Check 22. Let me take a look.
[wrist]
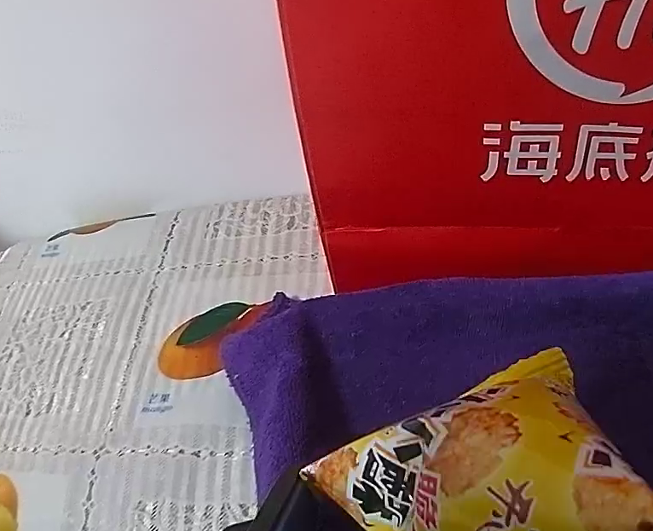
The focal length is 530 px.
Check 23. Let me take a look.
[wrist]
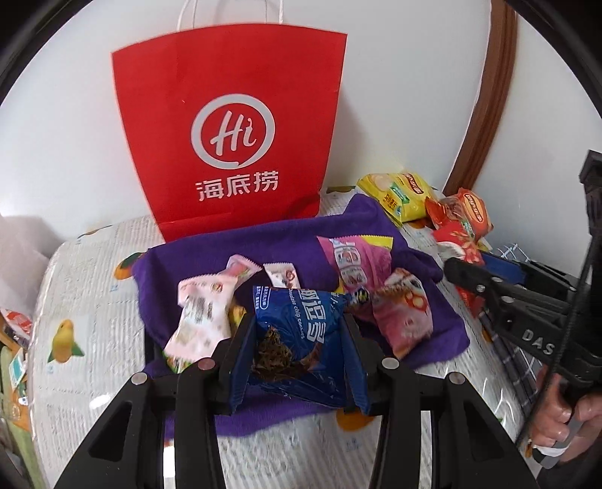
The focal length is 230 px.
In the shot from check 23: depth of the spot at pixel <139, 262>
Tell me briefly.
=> 9.3 inches.
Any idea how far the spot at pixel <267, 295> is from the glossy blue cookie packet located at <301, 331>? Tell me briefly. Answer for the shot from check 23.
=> Straight line: 1.0 inches.
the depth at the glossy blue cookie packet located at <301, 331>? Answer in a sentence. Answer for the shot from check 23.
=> That's 4.2 inches.
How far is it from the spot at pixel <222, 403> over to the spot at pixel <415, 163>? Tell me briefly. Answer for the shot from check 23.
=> Around 22.5 inches, point to point.
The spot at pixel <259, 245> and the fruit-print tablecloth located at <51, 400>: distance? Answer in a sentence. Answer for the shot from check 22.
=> My estimate is 5.8 inches.
